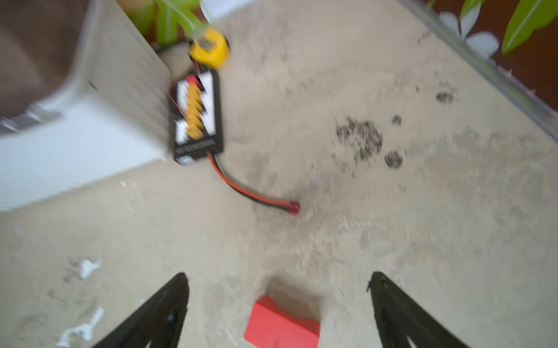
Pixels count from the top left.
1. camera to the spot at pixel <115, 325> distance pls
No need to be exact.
From the viewpoint of this photo, the spot at pixel <115, 325> is 23cm away.
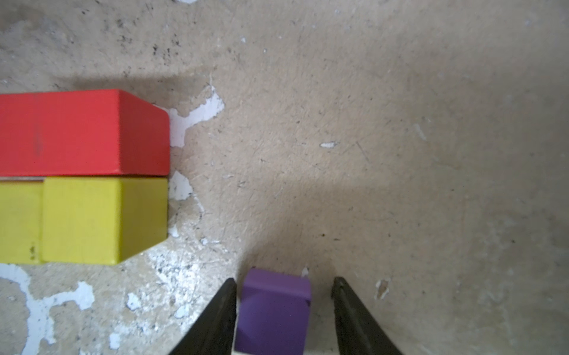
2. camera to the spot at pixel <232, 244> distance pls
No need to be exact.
From the viewpoint of this photo, the spot at pixel <232, 244> is 10cm away.
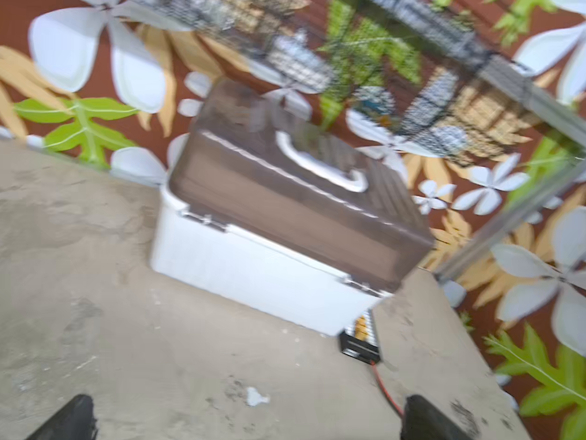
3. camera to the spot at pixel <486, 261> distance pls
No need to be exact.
From the viewpoint of this photo, the spot at pixel <486, 261> is 84cm away.
